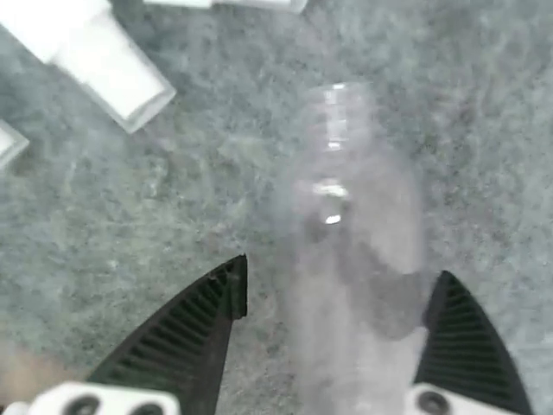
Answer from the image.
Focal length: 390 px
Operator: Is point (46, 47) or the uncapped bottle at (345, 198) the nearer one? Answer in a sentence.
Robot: Point (46, 47) and the uncapped bottle at (345, 198) differ in depth, and the closer of them is point (46, 47).
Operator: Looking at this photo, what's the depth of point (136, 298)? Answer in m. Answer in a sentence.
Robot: The estimated depth of point (136, 298) from the camera is 0.134 m.
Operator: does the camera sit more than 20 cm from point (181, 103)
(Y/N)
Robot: N
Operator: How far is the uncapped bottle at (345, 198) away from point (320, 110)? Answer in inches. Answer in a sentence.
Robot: The estimated distance from point (320, 110) to the uncapped bottle at (345, 198) is 1.3 in.
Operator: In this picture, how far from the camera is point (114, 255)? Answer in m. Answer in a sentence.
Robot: Relative to the camera, point (114, 255) sits at a depth of 0.128 m.
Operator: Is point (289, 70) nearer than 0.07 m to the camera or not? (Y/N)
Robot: N
